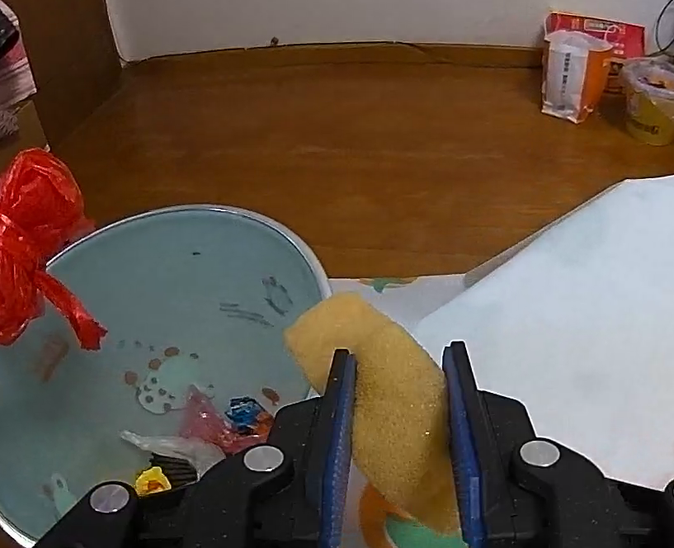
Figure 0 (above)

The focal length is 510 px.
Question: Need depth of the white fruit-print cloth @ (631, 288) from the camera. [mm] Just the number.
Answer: 211

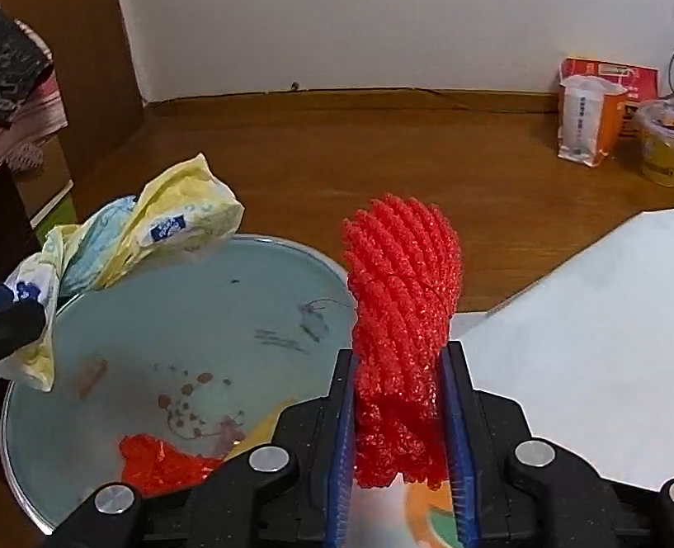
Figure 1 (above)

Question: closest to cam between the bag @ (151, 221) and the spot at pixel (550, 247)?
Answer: bag @ (151, 221)

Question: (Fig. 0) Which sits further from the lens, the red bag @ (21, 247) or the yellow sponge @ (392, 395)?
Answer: red bag

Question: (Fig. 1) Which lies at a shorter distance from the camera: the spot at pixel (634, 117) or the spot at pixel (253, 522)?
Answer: spot at pixel (253, 522)

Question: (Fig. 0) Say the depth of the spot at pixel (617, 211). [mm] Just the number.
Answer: 249

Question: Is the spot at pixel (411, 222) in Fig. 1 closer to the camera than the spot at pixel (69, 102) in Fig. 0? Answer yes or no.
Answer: Yes.

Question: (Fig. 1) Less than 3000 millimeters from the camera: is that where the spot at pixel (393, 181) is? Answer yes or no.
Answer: Yes.

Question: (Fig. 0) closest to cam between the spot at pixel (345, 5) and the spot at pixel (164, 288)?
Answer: spot at pixel (164, 288)

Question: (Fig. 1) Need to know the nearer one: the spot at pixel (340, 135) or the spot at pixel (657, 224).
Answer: spot at pixel (657, 224)

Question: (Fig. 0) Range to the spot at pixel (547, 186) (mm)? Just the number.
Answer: 1248

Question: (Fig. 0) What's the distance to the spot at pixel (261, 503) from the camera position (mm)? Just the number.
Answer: 75

